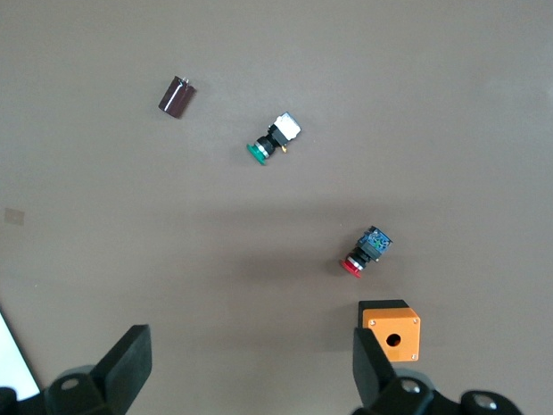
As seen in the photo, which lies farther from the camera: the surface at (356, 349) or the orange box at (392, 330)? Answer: orange box at (392, 330)
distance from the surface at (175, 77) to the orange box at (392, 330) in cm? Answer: 47.9
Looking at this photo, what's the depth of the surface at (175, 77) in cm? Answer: 48.5
